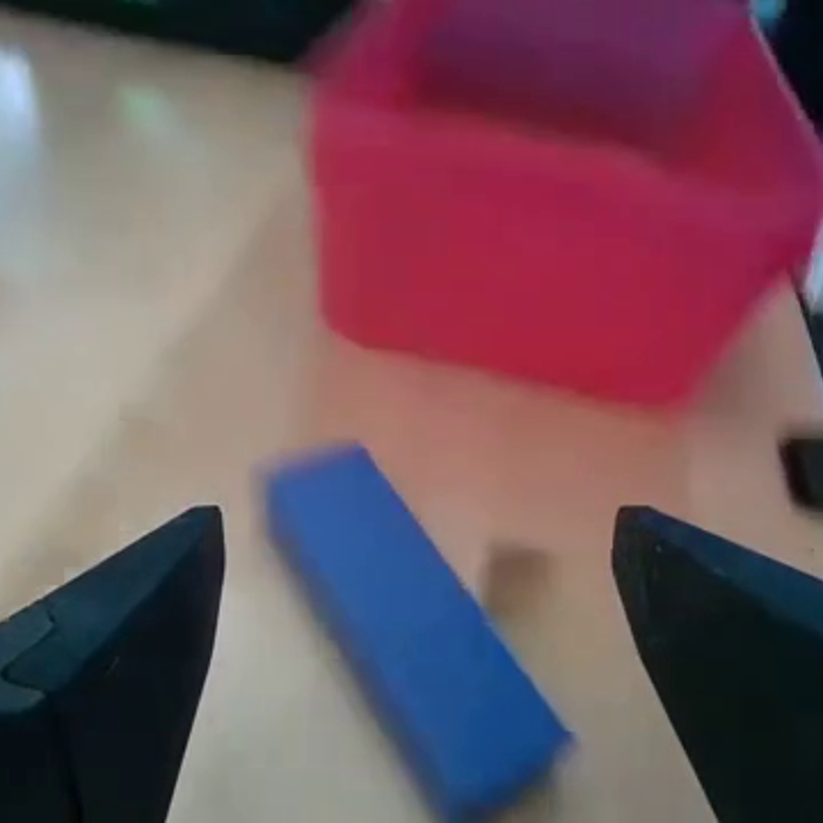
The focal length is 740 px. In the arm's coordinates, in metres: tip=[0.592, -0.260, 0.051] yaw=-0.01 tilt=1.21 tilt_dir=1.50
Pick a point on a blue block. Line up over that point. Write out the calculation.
Blue block: pixel (478, 732)
Spot straight below the gripper: (368, 678)
Gap right in the image ≈ 0.019 m
Gap up in the image ≈ -0.010 m
Image right, in the arm's axes = (cos(yaw), sin(yaw)) = (cos(-0.01), sin(-0.01)) = (1.000, -0.010)
Image up, in the arm's axes = (-sin(yaw), cos(yaw)) = (0.010, 1.000)
Move = gap right · image right + gap up · image up = 0.019 · (1.000, -0.010) + (-0.010) · (0.010, 1.000) = (0.019, -0.010) m
Target = tip + move = (0.592, -0.260) + (0.019, -0.010) = (0.611, -0.270) m
Length of the move = √(0.019² + (-0.010)²) = 0.021 m
Lined up before the move (within 0.02 m)? 0.021 ≥ 0.02, so no
